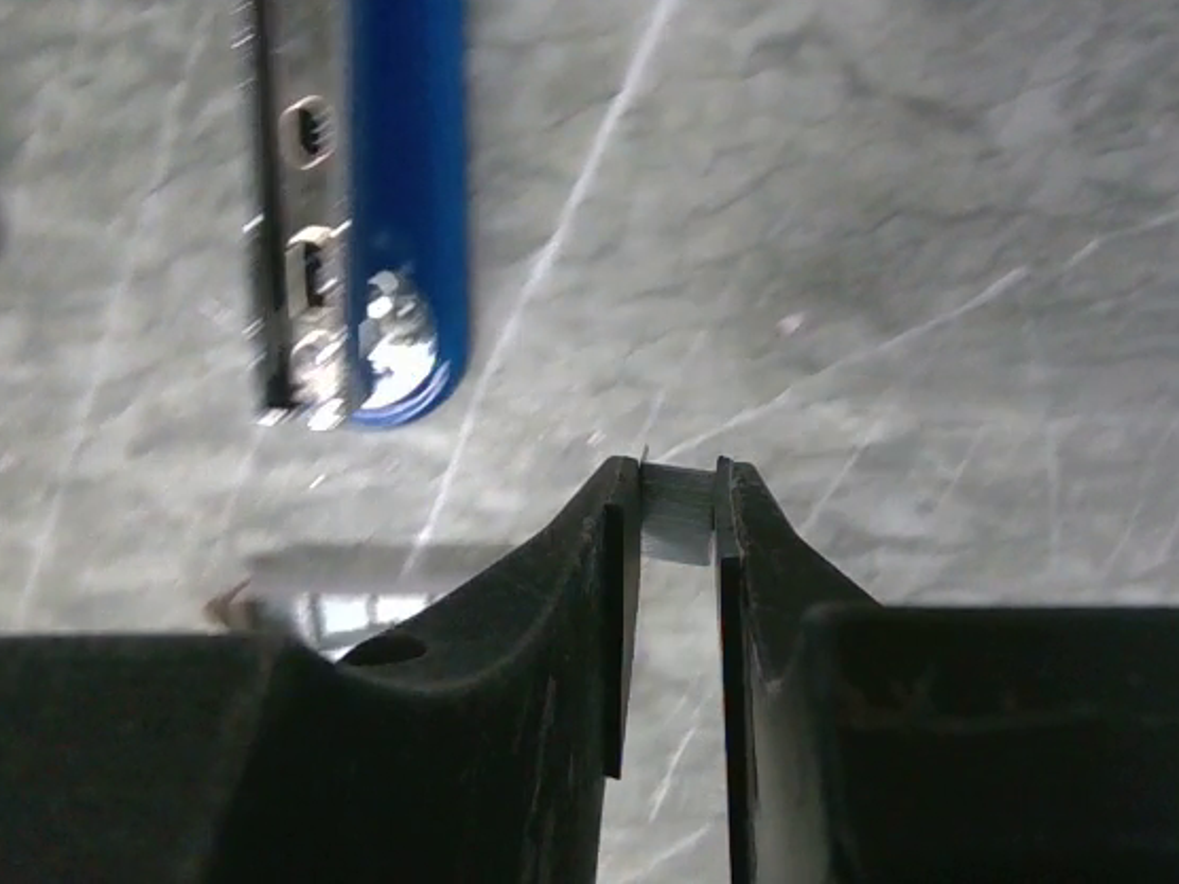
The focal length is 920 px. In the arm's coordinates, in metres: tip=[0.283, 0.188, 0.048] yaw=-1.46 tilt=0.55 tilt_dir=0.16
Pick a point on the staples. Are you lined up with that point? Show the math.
Staples: pixel (681, 514)
Where the gripper would land: (696, 393)
Error right in the image ≈ 0.001 m
Error up in the image ≈ -0.004 m
Image right, in the arm's axes = (cos(yaw), sin(yaw)) = (cos(-1.46), sin(-1.46)) = (0.111, -0.994)
Image up, in the arm's axes = (-sin(yaw), cos(yaw)) = (0.994, 0.111)
Move = error right × image right + error up × image up = 0.001 × (0.111, -0.994) + (-0.004) × (0.994, 0.111) = (-0.004, -0.001) m
Target = tip + move = (0.283, 0.188) + (-0.004, -0.001) = (0.279, 0.187) m
Length of the move = √((-0.004)² + (-0.001)²) = 0.004 m
Lined up (within 0.02 m)? 0.004 < 0.02, so yes
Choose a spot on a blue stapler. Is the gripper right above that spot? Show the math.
Blue stapler: pixel (403, 145)
Where the gripper would land: (696, 393)
Error right in the image ≈ -0.051 m
Error up in the image ≈ 0.052 m
Image right, in the arm's axes = (cos(yaw), sin(yaw)) = (cos(-1.46), sin(-1.46)) = (0.111, -0.994)
Image up, in the arm's axes = (-sin(yaw), cos(yaw)) = (0.994, 0.111)
Move = error right × image right + error up × image up = -0.051 × (0.111, -0.994) + 0.052 × (0.994, 0.111) = (0.046, 0.056) m
Target = tip + move = (0.283, 0.188) + (0.046, 0.056) = (0.329, 0.244) m
Length of the move = √(0.046² + 0.056²) = 0.072 m
Lined up (within 0.02 m)? 0.072 ≥ 0.02, so no
